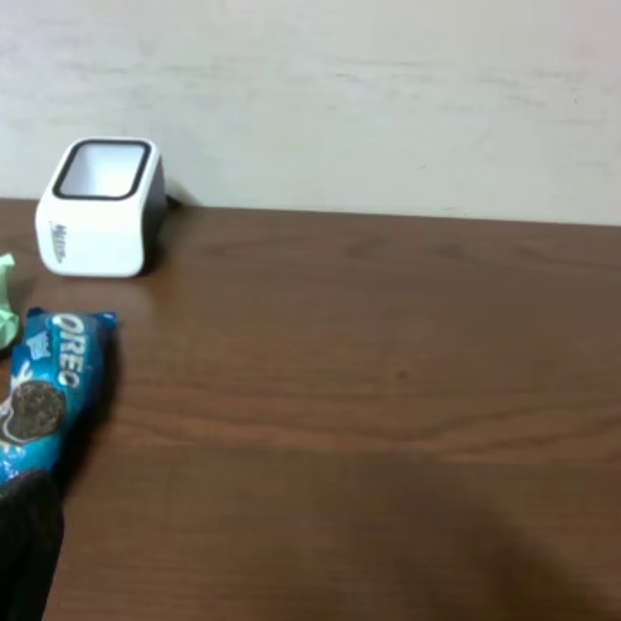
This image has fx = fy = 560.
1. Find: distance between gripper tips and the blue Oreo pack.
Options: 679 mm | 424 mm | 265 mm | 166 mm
265 mm
